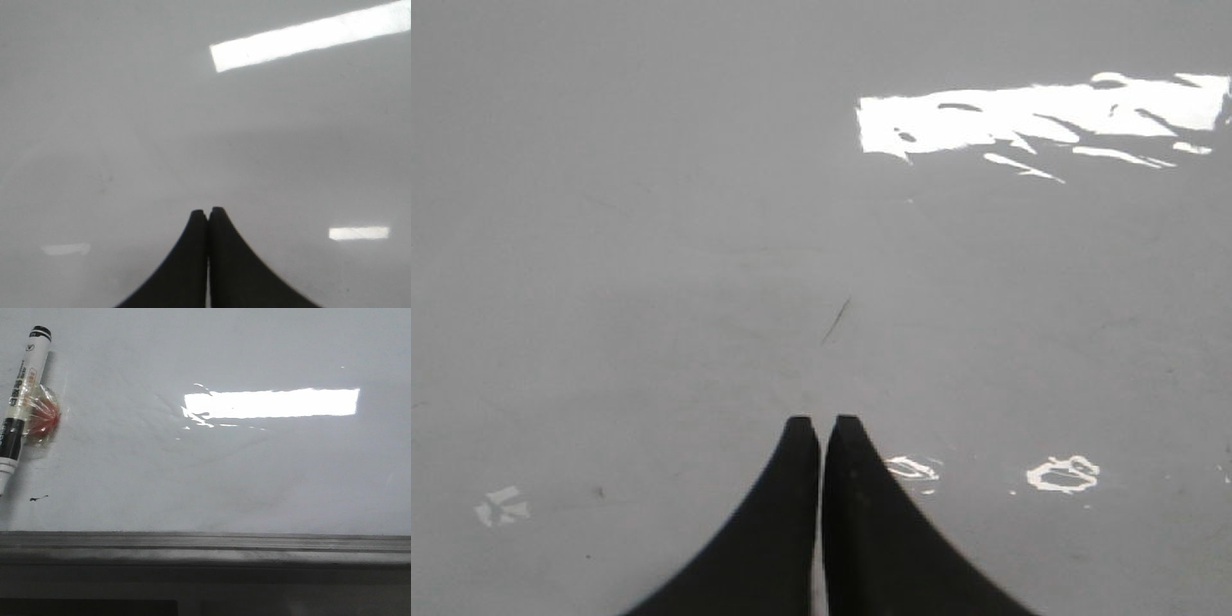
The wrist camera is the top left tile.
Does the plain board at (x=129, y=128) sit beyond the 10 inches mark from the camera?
No.
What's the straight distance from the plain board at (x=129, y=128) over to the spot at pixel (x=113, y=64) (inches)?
2.0 inches.
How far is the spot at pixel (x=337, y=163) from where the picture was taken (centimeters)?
16.5 centimeters.
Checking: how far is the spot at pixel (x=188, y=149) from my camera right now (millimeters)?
192 millimeters.
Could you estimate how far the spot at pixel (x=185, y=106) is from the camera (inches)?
7.9 inches.
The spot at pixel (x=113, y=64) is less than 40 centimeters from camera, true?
Yes.
